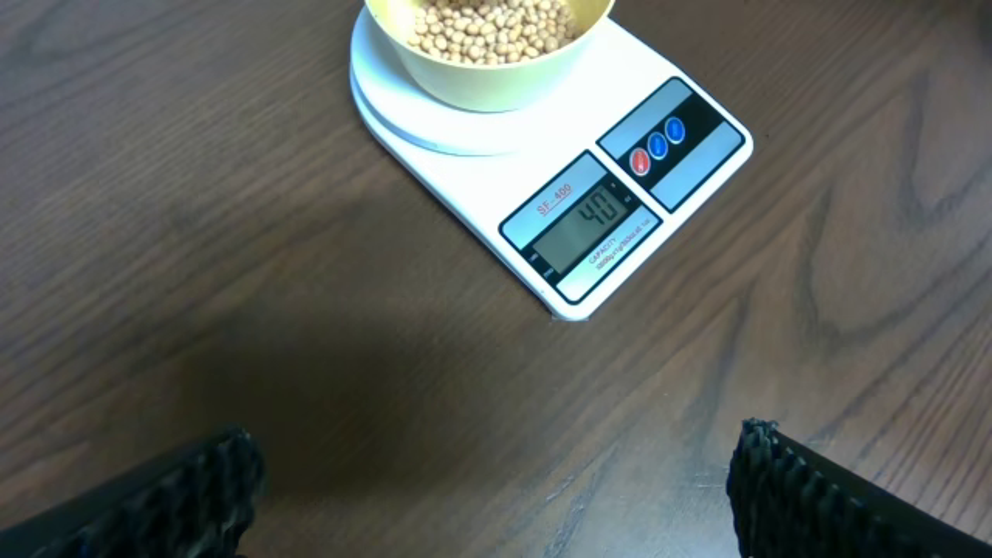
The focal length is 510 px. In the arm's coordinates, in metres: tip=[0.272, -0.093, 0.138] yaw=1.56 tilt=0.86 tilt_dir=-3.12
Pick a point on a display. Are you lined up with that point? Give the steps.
Display: at (592, 213)
Where the gripper would land if lowered straight down: (506, 478)
Offset right in the image: about 0.044 m
Offset up in the image: about 0.125 m
Image right, in the arm's axes = (cos(yaw), sin(yaw)) = (cos(1.56), sin(1.56)) = (0.011, 1.000)
Image up, in the arm's axes = (-sin(yaw), cos(yaw)) = (-1.000, 0.011)
Move = offset right * image right + offset up * image up = 0.044 * (0.011, 1.000) + 0.125 * (-1.000, 0.011) = (-0.125, 0.045) m
New position = tip + move = (0.272, -0.093) + (-0.125, 0.045) = (0.147, -0.048) m
Distance to move = sqrt((-0.125)^2 + 0.045^2) = 0.133 m
Lined up (within 0.02 m)? 0.133 >= 0.02, so no
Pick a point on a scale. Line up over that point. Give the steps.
Scale: at (467, 148)
Where the gripper would land if lowered straight down: (506, 478)
Offset right in the image: about -0.020 m
Offset up in the image: about 0.155 m
Image right, in the arm's axes = (cos(yaw), sin(yaw)) = (cos(1.56), sin(1.56)) = (0.011, 1.000)
Image up, in the arm's axes = (-sin(yaw), cos(yaw)) = (-1.000, 0.011)
Move = offset right * image right + offset up * image up = -0.020 * (0.011, 1.000) + 0.155 * (-1.000, 0.011) = (-0.155, -0.018) m
New position = tip + move = (0.272, -0.093) + (-0.155, -0.018) = (0.117, -0.111) m
Distance to move = sqrt((-0.155)^2 + (-0.018)^2) = 0.156 m
Lined up before moving (within 0.02 m)? 0.156 >= 0.02, so no
